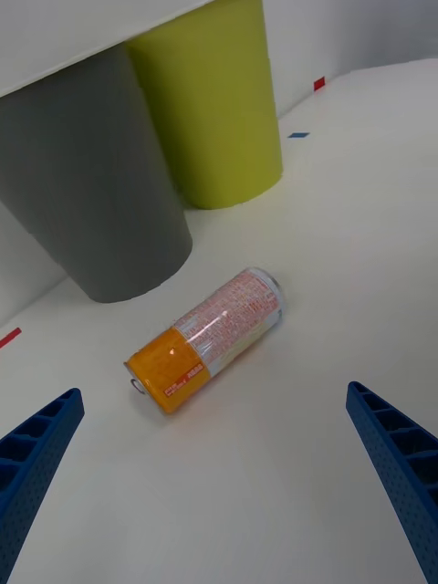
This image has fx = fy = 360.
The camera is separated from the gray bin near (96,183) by 33 cm.
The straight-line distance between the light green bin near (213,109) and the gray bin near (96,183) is 18 cm.
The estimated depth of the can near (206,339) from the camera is 27 cm.
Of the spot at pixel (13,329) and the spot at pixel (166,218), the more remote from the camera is the spot at pixel (13,329).
